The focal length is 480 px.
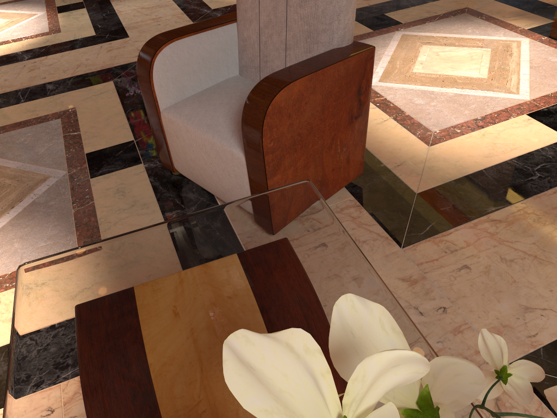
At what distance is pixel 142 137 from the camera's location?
2.46m

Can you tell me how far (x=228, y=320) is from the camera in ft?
3.03

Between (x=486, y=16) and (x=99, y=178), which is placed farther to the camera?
(x=486, y=16)

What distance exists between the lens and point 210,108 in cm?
184

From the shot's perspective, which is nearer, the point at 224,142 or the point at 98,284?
the point at 98,284

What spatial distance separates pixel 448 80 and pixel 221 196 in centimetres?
153

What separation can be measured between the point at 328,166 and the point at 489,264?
0.64 m

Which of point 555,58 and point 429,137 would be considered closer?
point 429,137

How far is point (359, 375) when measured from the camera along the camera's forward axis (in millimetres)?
285

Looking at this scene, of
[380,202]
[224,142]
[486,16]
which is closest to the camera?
[224,142]

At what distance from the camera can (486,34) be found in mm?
3107

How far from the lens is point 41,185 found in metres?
2.20

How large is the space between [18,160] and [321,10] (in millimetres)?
1684

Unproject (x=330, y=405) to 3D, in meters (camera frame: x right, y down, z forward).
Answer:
(0.03, 0.12, 0.27)

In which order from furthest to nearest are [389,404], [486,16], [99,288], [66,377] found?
[486,16] → [99,288] → [66,377] → [389,404]

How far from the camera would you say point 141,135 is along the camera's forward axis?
8.13 ft

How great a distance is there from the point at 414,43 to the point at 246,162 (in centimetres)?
196

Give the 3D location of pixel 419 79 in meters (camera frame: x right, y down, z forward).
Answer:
(0.79, -0.62, 2.70)

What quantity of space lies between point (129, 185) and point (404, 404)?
6.37ft

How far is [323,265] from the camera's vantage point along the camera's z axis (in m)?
1.01

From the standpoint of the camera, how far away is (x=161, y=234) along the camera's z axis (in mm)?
1135

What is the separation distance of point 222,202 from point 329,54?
74cm

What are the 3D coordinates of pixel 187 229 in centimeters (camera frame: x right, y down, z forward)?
(-22, 9, 114)
